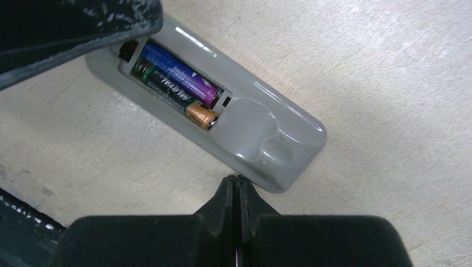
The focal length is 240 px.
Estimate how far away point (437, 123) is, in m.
0.14
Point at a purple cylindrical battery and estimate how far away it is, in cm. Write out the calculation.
Pixel: (207, 93)
Opposite edges: (143, 48), (217, 100)
Span in the image = sqrt((217 - 143)**2 + (100 - 48)**2) = 90 px
Real span ~ 4.4 cm
Distance = focal length * real span / span in the image = 240 * 4.4 / 90 = 11.7 cm
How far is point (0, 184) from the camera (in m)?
0.17
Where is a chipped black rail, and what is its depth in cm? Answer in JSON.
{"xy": [30, 231], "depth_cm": 17.5}
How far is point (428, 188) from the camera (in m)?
0.14
